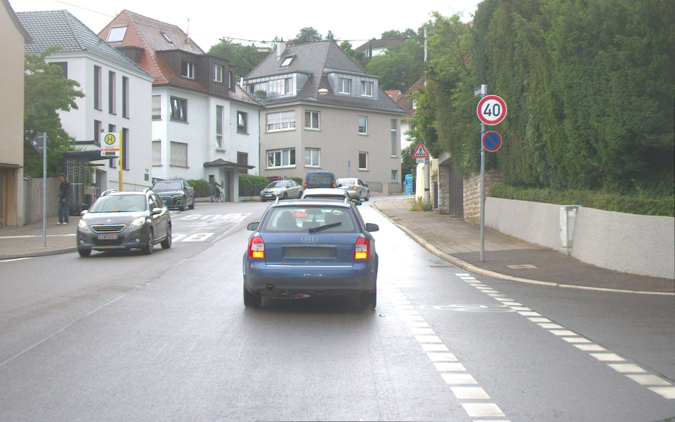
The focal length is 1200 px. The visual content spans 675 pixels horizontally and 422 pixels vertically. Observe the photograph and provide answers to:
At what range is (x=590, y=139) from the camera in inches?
989

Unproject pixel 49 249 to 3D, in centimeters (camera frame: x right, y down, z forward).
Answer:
(-718, 107, 3022)

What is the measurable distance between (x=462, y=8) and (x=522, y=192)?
8896mm

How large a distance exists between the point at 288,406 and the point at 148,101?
204 ft

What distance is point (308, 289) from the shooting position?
568 inches

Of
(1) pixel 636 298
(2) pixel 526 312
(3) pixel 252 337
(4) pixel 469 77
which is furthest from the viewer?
(4) pixel 469 77

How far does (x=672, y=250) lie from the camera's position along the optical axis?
21046 mm

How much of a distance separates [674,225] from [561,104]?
6.71 m

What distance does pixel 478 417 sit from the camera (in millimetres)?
8295

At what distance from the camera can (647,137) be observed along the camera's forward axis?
2251cm

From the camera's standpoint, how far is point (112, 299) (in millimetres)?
17319

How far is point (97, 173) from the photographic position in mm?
54060

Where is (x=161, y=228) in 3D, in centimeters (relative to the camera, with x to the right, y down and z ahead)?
(-413, 51, 2857)

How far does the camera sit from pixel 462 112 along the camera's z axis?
138 feet

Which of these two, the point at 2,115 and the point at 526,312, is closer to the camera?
the point at 526,312

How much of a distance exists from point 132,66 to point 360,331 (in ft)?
181

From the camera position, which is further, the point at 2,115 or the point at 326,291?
the point at 2,115

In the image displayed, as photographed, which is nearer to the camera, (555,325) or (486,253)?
(555,325)

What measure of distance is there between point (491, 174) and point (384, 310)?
23626mm

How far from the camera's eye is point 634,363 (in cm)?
1112

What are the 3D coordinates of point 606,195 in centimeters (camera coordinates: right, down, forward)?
(597, -25, 2651)

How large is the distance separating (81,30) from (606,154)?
45.2 m

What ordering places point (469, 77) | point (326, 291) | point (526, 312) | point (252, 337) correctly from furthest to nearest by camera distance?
point (469, 77) > point (526, 312) > point (326, 291) > point (252, 337)
